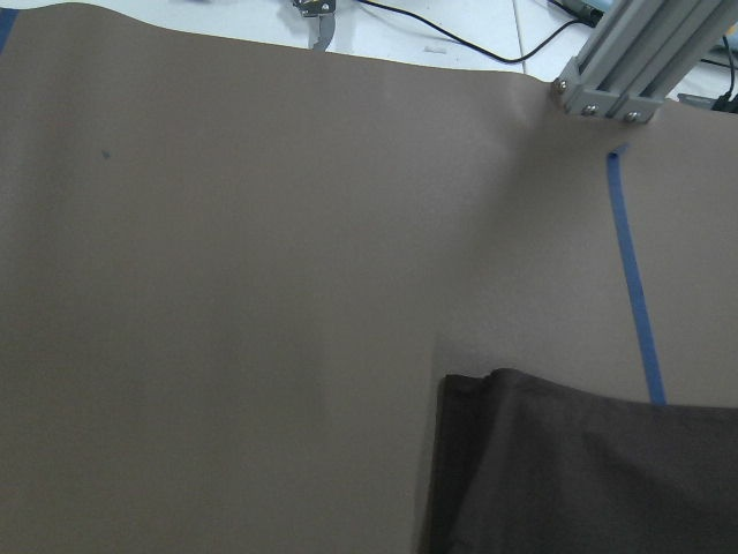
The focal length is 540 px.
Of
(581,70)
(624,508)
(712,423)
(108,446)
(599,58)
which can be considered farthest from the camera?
(581,70)

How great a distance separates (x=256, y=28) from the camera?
19.73 inches

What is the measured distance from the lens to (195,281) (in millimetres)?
283

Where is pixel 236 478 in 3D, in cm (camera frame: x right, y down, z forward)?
(-6.1, 9.1, 24.8)

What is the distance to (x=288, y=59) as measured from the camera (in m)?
0.36

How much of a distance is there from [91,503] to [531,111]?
35.0 centimetres

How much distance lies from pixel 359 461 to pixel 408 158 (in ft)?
0.61

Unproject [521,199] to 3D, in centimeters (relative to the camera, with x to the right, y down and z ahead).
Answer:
(9.8, -5.2, 34.4)

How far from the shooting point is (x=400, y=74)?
0.37 m

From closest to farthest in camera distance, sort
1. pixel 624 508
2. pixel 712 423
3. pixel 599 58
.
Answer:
1. pixel 624 508
2. pixel 712 423
3. pixel 599 58

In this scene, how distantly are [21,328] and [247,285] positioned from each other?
10.9 centimetres

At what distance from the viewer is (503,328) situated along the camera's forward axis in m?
0.30

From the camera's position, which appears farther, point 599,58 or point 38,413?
point 599,58

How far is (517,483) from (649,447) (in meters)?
0.08

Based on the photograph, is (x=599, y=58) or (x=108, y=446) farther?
(x=599, y=58)

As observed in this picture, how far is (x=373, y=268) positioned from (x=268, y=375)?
84 millimetres

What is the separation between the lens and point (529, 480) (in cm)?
26.8

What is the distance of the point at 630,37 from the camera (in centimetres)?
32.1

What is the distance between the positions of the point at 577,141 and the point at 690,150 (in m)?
0.09

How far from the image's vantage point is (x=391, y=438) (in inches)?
10.53

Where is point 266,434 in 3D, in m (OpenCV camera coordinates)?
(-0.049, 0.074, 0.258)

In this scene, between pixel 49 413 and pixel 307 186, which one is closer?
pixel 49 413

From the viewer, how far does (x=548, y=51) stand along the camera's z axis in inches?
22.23
